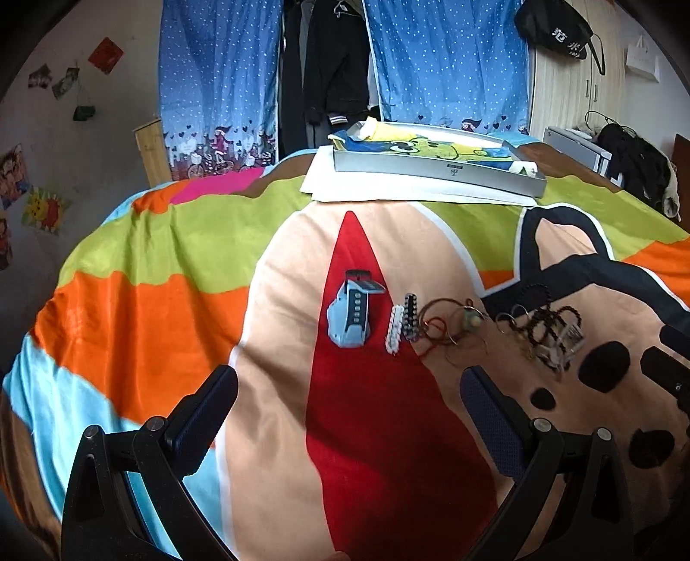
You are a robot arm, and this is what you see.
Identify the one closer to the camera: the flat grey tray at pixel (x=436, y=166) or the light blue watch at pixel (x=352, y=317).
the light blue watch
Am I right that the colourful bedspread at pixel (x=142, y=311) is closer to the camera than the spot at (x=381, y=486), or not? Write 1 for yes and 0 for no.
0
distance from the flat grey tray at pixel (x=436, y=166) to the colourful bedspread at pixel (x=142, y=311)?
around 452 millimetres
